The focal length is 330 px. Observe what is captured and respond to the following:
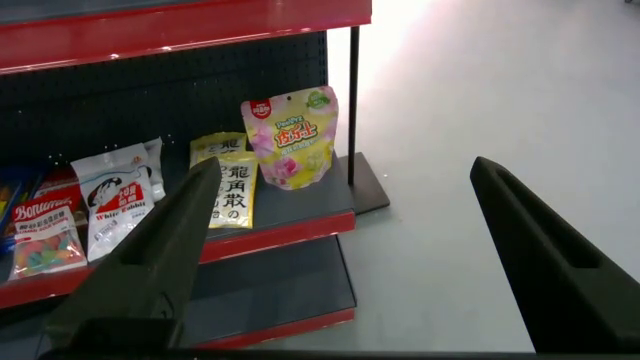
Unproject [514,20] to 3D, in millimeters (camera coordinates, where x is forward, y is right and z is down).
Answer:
(2090, 1232, -1041)

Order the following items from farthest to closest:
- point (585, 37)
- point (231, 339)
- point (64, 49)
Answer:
point (585, 37)
point (231, 339)
point (64, 49)

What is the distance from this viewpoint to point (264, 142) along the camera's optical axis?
2.005ft

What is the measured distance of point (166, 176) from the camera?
0.738m

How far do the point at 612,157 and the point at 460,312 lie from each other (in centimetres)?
111.7

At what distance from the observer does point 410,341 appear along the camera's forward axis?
985 millimetres

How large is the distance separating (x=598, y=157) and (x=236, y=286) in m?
1.644

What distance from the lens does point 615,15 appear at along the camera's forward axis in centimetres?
222.0

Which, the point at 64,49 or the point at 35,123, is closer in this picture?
the point at 64,49

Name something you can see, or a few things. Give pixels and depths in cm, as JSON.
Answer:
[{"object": "snack bags", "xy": [290, 135], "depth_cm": 61.4}]

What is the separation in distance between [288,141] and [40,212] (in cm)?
49.9

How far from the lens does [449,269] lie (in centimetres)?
111.9

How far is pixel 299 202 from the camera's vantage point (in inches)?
26.82

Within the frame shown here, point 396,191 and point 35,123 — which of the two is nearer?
point 35,123

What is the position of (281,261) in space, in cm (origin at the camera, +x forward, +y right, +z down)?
(102.8, -12.4, 24.6)

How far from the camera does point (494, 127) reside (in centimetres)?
156.5

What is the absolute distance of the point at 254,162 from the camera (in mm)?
727

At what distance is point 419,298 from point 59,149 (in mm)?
1064
